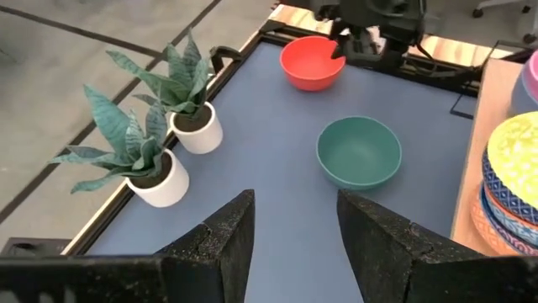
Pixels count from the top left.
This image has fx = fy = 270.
1. Can you tell me the distance from the gripper's fingers to the blue-rimmed bowl at pixel column 510, row 202 (cm)? A rough figure will do.
23 centimeters
